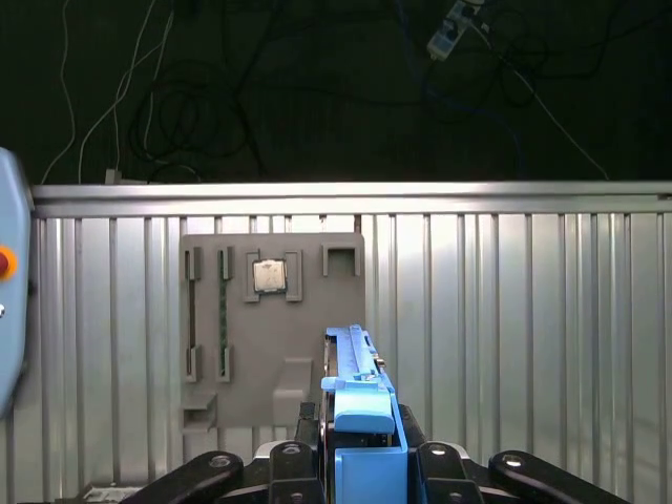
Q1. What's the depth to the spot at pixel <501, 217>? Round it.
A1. about 48 centimeters

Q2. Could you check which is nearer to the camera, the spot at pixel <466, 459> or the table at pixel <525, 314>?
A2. the spot at pixel <466, 459>

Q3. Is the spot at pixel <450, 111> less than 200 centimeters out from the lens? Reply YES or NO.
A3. YES

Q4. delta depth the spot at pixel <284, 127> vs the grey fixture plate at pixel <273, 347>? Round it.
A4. about 82 centimeters

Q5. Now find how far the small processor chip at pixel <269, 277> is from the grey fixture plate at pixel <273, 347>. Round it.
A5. about 8 centimeters

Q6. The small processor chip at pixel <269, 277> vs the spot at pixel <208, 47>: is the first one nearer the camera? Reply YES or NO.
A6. YES

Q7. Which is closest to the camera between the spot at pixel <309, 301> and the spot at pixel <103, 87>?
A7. the spot at pixel <309, 301>

